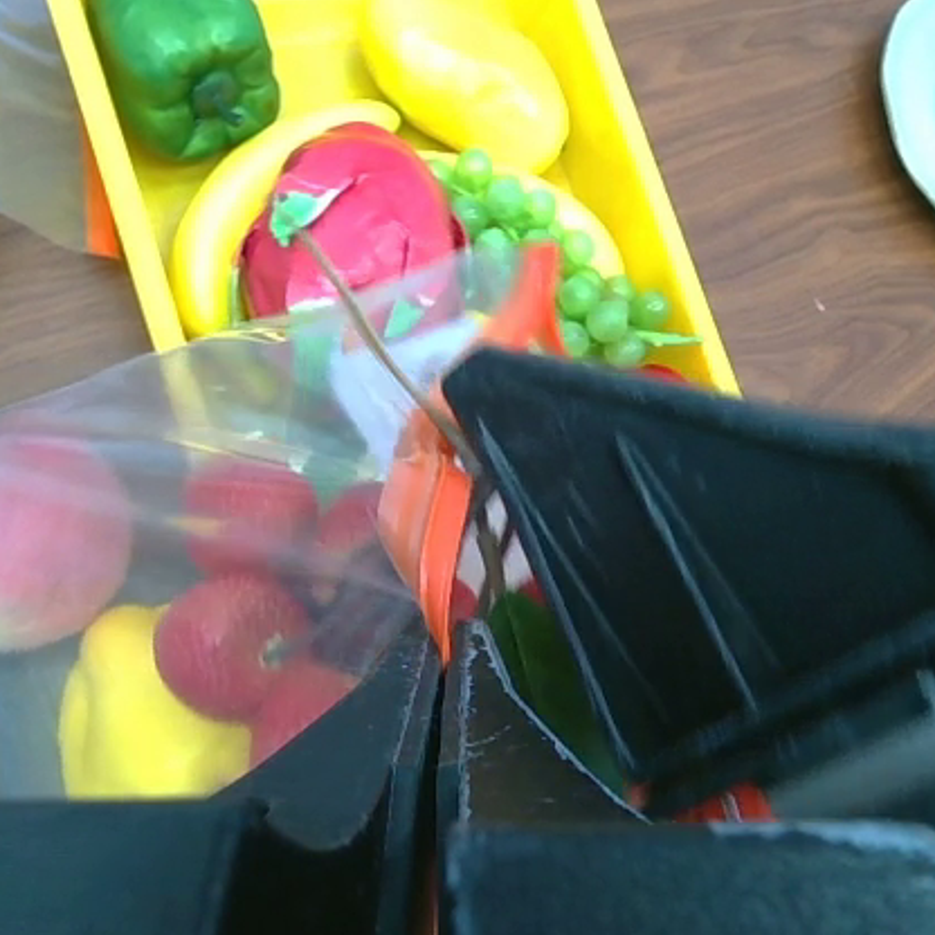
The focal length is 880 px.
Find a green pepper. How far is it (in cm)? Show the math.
Pixel: (180, 37)
Endpoints: (104, 62), (257, 15)
Apparent span = sqrt((257 - 104)**2 + (62 - 15)**2) = 160 px
Physical span ~ 6.5 cm
Depth = focal length * physical span / apparent span = 880 * 6.5 / 160 = 35.8 cm
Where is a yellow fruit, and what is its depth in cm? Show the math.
Pixel: (466, 75)
Endpoints: (363, 26), (567, 131)
Apparent span = sqrt((567 - 363)**2 + (131 - 26)**2) = 229 px
Physical span ~ 10.9 cm
Depth = focal length * physical span / apparent span = 880 * 10.9 / 229 = 41.9 cm
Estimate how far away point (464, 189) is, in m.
0.399
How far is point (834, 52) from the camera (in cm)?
55.7
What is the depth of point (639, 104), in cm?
50.2
